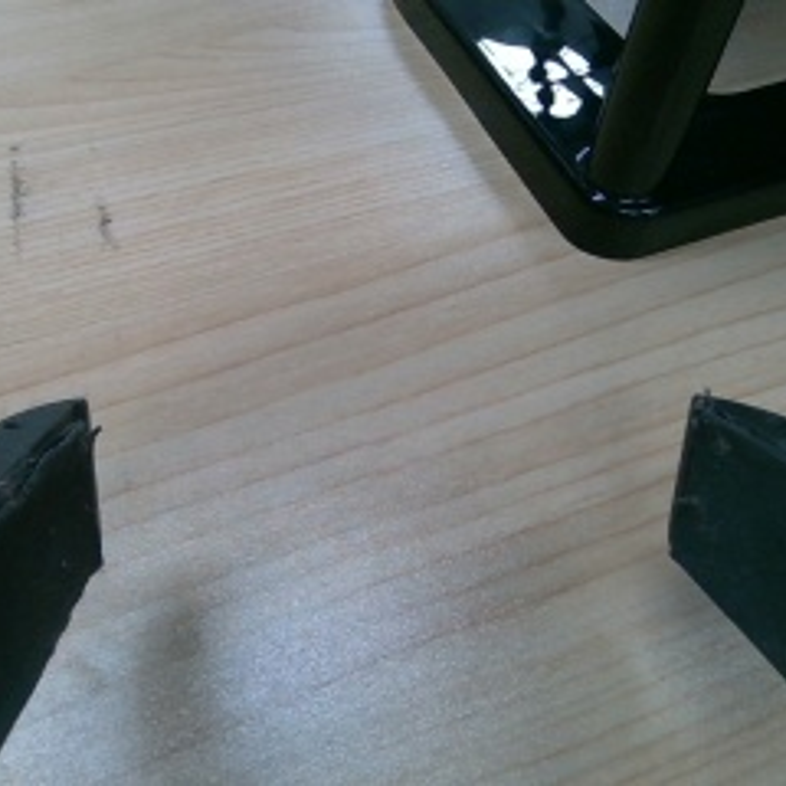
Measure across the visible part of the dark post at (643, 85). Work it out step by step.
True size ≈ 1.6 cm
Edges: (614, 72), (695, 108)
Size in pixels = √((695 − 614)² + (108 − 72)²) = 89 px
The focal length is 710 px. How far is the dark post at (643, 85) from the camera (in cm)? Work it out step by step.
Distance from the camera = focal length × true size ÷ size in pixels = 710 × 1.6 ÷ 89 = 12.8 cm
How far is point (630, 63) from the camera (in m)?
0.128
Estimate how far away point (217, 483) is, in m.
0.131
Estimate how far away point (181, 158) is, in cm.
18.1
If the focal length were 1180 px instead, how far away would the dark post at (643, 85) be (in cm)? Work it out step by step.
Distance from the camera = focal length × true size ÷ size in pixels = 1180 × 1.6 ÷ 89 = 21.2 cm
